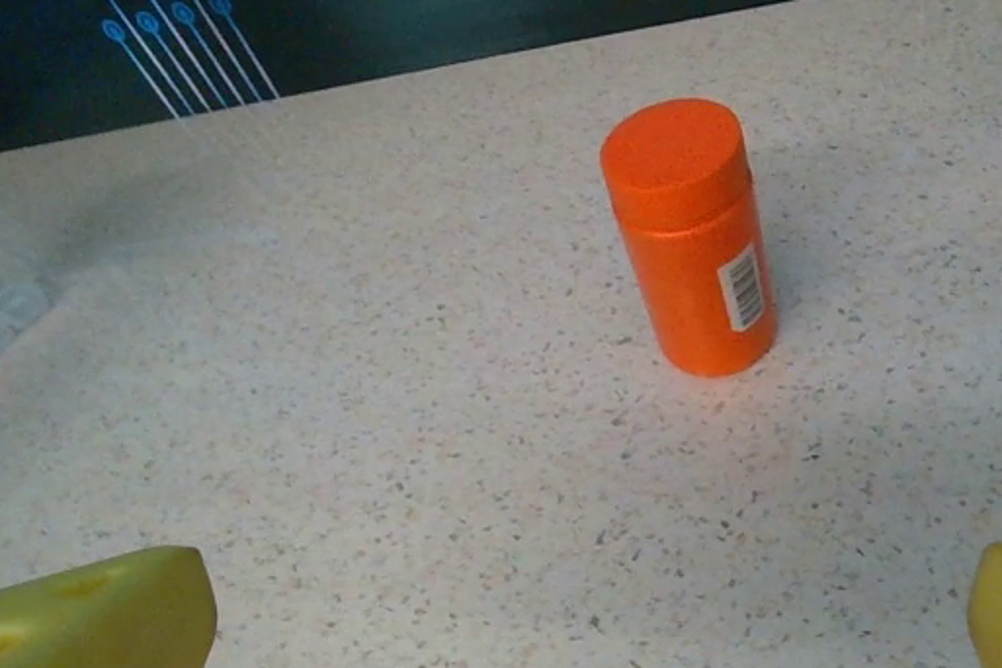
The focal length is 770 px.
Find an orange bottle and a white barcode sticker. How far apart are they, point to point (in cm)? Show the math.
Orange bottle: pixel (676, 157), depth ≈ 26.1 cm
White barcode sticker: pixel (741, 274), depth ≈ 28.6 cm
Gap in the image plane ≈ 4.8 cm
Depth gap = 28.6 - 26.1 = 2.5 cm
Total distance = √(gap in the image plane² + depth gap²) = √(4.8² + 2.5²) = 5.4 cm
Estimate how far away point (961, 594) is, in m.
0.244
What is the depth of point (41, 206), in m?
0.640
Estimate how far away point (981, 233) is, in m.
0.337
